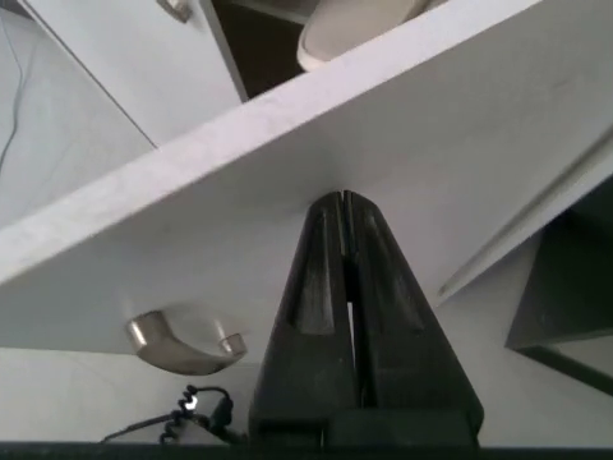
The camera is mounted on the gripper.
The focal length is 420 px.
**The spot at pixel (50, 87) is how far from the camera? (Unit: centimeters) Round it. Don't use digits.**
One hundred twenty-two centimetres.

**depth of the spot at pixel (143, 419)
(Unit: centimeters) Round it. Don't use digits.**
Ninety-two centimetres.

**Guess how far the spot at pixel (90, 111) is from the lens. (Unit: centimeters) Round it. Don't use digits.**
One hundred seventeen centimetres.

